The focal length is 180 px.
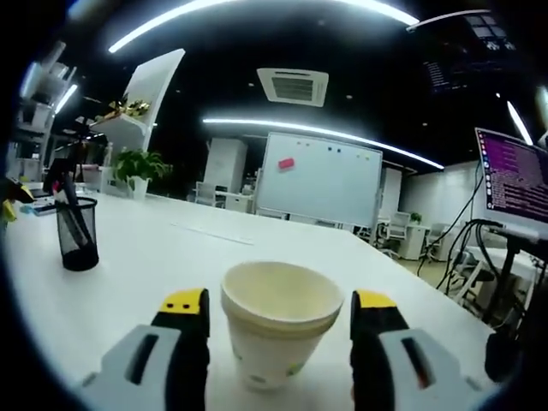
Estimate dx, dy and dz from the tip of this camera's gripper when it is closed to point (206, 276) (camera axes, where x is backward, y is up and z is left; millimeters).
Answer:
(-129, -60, 132)

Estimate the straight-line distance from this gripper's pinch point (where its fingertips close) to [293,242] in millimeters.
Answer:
454

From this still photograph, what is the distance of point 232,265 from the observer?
328 millimetres

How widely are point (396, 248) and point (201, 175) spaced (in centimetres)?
600.6

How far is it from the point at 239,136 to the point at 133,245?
5.89m

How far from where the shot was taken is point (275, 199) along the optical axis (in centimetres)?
131.2

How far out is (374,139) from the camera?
3.81 metres

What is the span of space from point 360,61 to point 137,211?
2590mm

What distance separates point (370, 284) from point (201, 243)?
15.49 inches

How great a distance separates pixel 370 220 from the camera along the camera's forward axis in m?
1.22

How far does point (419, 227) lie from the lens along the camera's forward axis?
2922 millimetres

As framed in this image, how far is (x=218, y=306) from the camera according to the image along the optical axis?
0.19 meters

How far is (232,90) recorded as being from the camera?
270.4 centimetres

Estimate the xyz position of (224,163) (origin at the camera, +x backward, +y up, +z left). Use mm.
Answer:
(-5663, 1371, 1883)

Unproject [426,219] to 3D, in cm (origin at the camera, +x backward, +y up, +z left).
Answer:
(-387.2, -39.9, -407.9)

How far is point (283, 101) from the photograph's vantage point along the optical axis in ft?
8.80

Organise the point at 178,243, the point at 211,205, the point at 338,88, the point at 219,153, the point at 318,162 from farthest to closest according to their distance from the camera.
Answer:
the point at 219,153
the point at 211,205
the point at 338,88
the point at 318,162
the point at 178,243

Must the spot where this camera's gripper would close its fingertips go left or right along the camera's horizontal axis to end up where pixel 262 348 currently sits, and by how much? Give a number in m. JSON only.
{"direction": "left", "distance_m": 0.022}

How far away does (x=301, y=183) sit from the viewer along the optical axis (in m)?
1.28

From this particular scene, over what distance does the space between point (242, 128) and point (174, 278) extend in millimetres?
5409

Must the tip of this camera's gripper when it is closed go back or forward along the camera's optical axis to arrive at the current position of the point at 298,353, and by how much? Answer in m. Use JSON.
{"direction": "back", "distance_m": 0.051}

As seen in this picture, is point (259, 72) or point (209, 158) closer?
point (259, 72)

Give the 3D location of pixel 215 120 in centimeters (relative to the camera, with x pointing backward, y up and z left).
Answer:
(-405.6, 218.9, 170.7)

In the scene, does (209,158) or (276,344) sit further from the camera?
(209,158)

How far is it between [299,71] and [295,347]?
250.2 cm

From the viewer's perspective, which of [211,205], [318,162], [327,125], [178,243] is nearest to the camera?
[178,243]

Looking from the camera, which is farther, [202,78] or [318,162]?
[202,78]
